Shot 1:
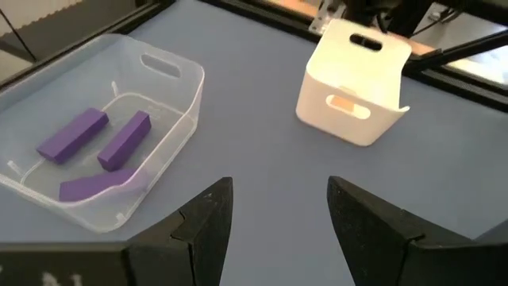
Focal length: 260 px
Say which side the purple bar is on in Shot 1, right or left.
left
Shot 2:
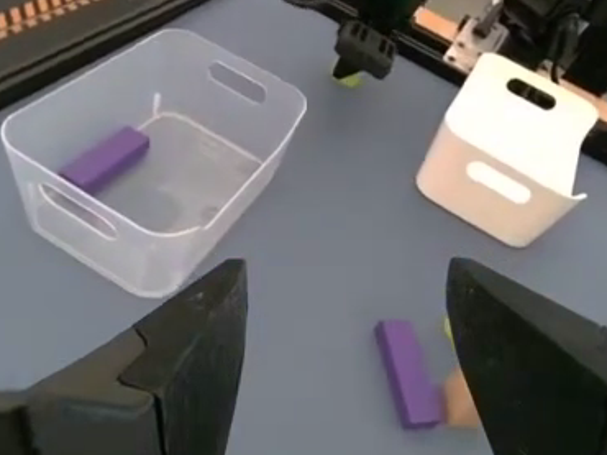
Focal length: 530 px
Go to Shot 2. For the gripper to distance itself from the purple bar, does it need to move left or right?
left
